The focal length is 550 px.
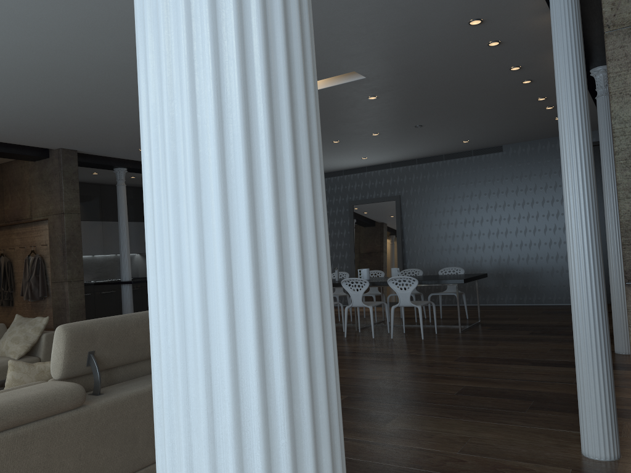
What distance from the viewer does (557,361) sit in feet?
17.5

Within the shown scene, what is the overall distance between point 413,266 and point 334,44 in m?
7.10

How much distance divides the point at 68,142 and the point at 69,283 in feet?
6.72

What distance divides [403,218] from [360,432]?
803cm

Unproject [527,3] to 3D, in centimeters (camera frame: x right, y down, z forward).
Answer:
(162, -178, 417)

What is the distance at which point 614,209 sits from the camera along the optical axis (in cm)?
548

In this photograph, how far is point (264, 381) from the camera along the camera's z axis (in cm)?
44

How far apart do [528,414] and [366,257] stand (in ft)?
25.9

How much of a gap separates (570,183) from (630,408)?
1.82 metres

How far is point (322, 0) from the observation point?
389 centimetres

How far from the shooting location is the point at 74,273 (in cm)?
811

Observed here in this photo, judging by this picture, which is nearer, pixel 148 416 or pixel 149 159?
pixel 149 159

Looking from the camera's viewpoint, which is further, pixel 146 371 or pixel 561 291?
pixel 561 291

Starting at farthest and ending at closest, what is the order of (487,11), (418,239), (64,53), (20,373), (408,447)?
(418,239)
(64,53)
(487,11)
(408,447)
(20,373)

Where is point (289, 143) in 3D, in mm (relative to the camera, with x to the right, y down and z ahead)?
(-22, -79, 466)

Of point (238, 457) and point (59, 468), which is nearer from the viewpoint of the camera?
point (238, 457)

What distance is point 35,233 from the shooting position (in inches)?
339

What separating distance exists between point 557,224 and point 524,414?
680cm

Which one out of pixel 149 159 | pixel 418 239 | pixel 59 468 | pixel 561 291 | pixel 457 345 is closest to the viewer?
pixel 149 159

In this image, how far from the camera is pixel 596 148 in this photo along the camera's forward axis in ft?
31.1

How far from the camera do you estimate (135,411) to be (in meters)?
2.63

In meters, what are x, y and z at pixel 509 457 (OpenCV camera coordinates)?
(1.07, 1.23, 3.03)

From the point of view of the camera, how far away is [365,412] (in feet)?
13.3
